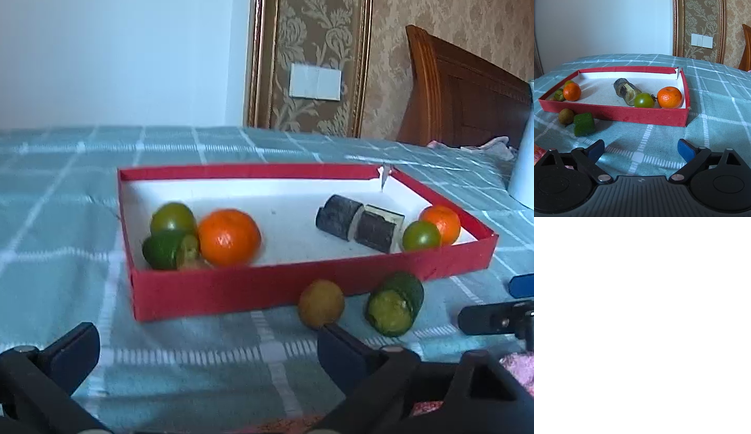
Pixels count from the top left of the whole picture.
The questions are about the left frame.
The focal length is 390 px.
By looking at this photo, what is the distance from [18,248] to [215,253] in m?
0.155

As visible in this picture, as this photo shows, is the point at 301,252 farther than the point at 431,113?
No

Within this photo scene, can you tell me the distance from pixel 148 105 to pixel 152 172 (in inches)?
24.26

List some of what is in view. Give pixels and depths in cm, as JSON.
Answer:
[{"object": "green cucumber chunk", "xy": [395, 304], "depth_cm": 21.8}, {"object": "red tray", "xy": [273, 287], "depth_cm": 22.4}, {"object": "brown round fruit", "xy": [320, 303], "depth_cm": 21.4}]

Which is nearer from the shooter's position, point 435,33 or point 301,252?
point 301,252

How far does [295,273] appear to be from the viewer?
0.736 ft

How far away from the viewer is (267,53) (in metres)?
0.907

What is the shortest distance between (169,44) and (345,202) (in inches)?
29.15

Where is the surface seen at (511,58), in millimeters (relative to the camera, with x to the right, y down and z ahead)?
(1332, -836, 1654)

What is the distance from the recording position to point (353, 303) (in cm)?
25.2

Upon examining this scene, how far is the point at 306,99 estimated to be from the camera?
3.362ft

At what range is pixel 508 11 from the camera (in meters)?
1.529

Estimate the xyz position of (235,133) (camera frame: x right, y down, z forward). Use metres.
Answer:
(-0.054, -0.149, 0.684)

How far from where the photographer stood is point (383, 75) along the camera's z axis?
1.207 meters

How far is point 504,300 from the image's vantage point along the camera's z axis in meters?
0.276

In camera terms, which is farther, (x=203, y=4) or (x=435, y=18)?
(x=435, y=18)

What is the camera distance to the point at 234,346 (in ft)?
0.657

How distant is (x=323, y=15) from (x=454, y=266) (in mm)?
885
